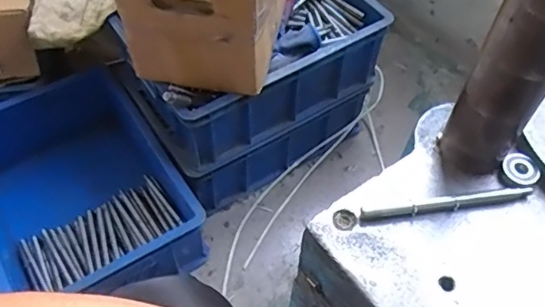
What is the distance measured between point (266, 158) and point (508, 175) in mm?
510

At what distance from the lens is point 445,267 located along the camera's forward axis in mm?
445

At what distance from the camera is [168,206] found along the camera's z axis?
94.5cm

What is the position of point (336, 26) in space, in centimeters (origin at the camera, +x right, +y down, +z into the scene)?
(11.5, -22.5, 92.7)

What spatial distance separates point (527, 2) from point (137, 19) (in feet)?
1.574

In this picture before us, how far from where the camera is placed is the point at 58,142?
3.350 ft

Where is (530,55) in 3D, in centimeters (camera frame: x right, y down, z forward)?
(19.4, -7.3, 38.6)

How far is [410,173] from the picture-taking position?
502 mm

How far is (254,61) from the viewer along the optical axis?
0.707 metres

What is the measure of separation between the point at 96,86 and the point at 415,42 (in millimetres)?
749

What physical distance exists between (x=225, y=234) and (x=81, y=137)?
0.340 m

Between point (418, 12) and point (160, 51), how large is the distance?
76.4 centimetres

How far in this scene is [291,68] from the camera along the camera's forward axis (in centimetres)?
80.9

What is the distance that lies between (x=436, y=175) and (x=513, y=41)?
6.27 inches

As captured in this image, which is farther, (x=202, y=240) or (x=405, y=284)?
(x=202, y=240)

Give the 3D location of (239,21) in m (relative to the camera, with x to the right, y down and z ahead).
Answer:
(-0.041, -0.164, 0.656)

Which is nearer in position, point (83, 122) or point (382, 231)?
point (382, 231)

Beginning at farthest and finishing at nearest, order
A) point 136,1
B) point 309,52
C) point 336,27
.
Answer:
point 336,27 > point 309,52 > point 136,1

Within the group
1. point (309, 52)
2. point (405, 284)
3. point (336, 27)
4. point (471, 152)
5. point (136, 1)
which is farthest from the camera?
point (336, 27)

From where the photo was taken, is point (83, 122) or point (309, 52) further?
point (83, 122)

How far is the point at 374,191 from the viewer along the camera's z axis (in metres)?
0.489

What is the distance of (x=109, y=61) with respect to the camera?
992 mm

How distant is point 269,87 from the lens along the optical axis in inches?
31.68
